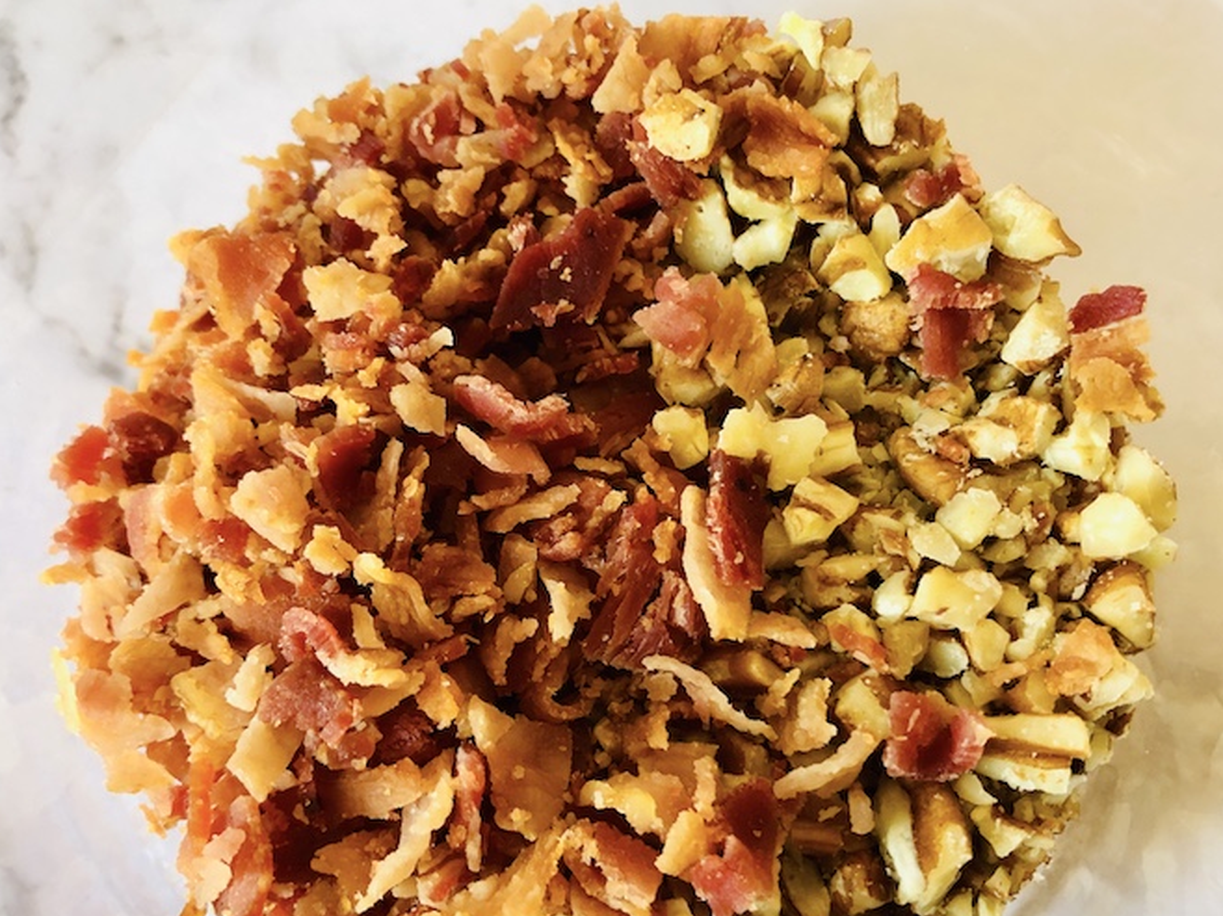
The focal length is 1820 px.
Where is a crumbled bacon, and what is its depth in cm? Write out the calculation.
Pixel: (519, 411)
Opposite edges: (454, 391), (591, 433)
Size in pixels = √((591 - 454)² + (433 - 391)²) = 143 px
True size ≈ 1.3 cm
Depth = focal length × true size / size in pixels = 1820 × 1.3 / 143 = 16.5 cm
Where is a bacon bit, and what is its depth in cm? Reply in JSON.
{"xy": [244, 887], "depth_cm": 16.0}
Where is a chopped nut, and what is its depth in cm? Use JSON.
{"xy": [945, 242], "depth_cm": 16.9}
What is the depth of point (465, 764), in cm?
16.1
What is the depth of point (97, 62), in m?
0.22
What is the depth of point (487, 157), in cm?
17.8
